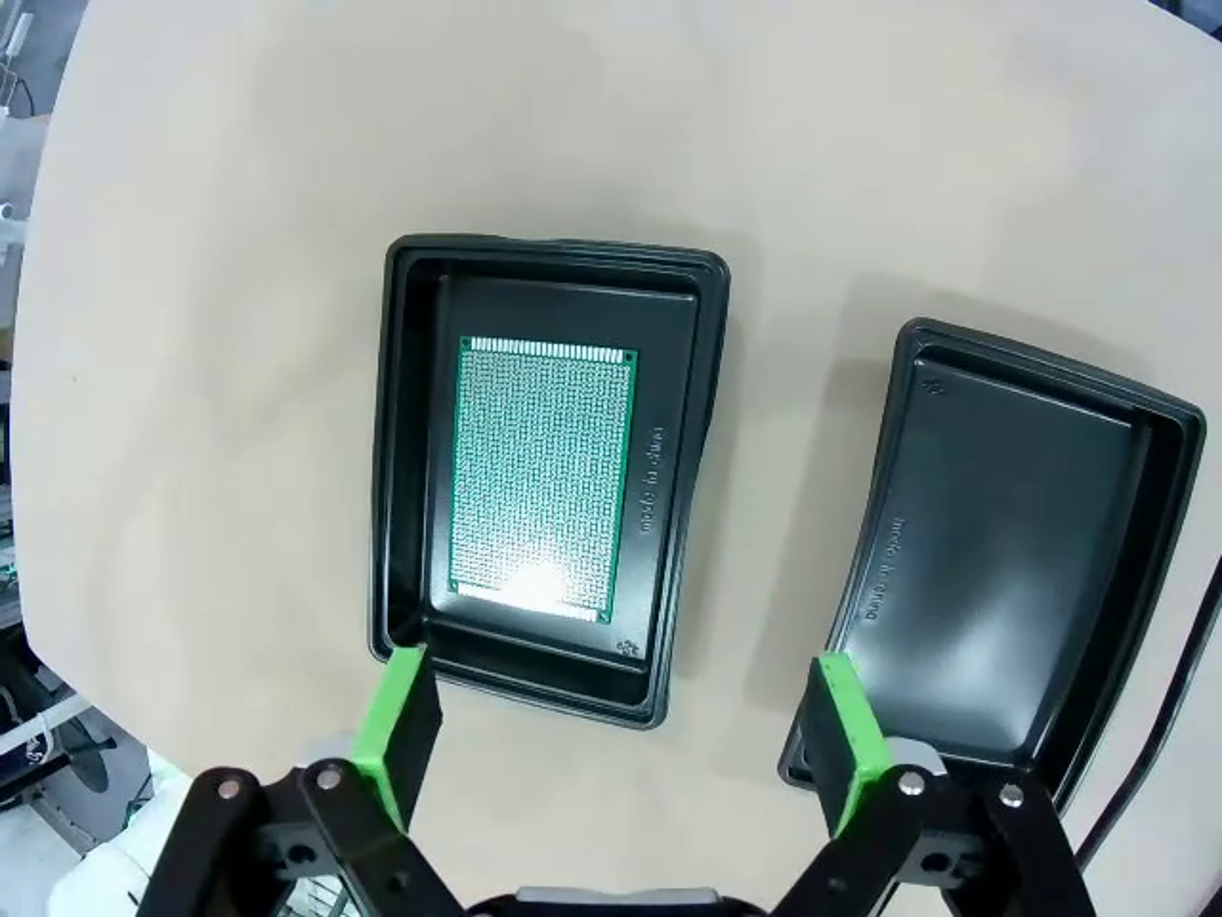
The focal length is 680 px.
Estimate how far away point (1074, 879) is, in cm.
6.7
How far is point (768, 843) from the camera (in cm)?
30.0
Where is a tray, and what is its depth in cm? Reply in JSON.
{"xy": [1033, 482], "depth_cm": 24.3}
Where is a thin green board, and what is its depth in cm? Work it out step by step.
Pixel: (541, 405)
Endpoints: (523, 608), (550, 342)
Span in the image = √((550 − 523)² + (608 − 342)²) = 267 px
Physical span ≈ 12.0 cm
Distance = focal length × physical span ÷ span in the image = 680 × 12.0 ÷ 267 = 30.6 cm
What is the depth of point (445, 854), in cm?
35.2
